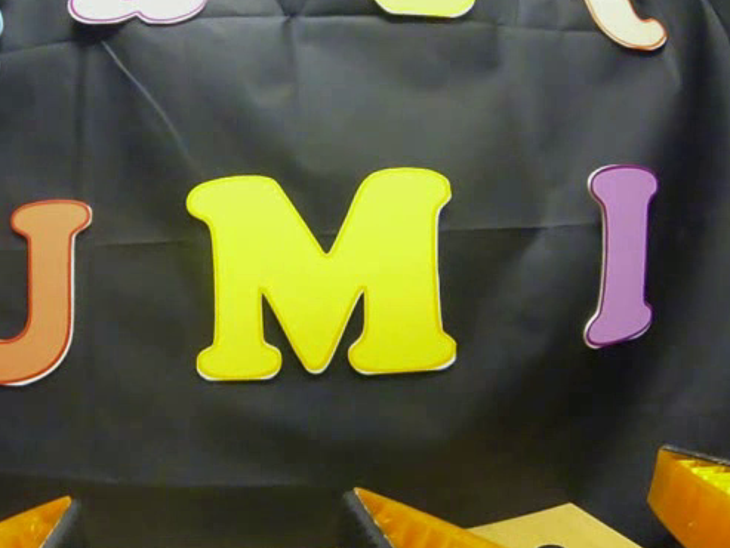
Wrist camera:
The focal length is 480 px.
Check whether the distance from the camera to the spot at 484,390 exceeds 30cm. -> Yes.
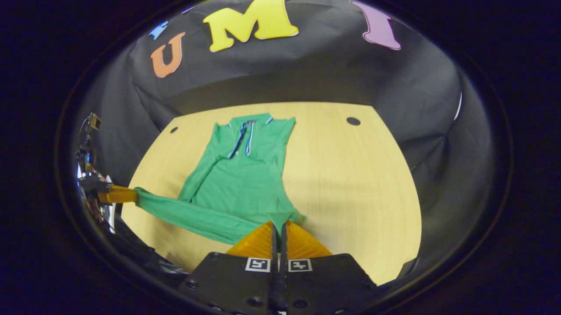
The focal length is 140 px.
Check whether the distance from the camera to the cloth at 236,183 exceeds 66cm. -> No.
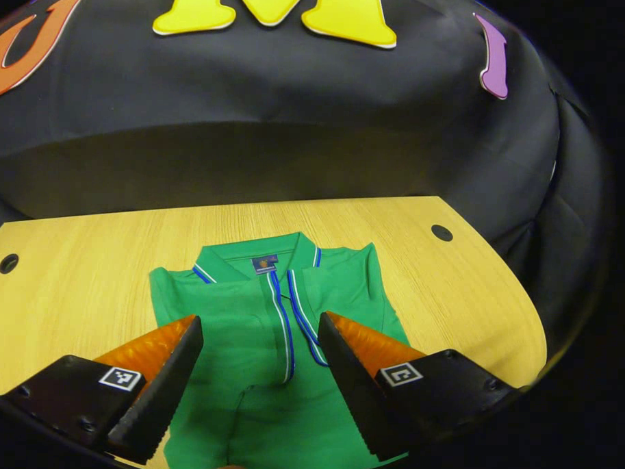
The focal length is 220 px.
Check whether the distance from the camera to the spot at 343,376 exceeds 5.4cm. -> Yes.
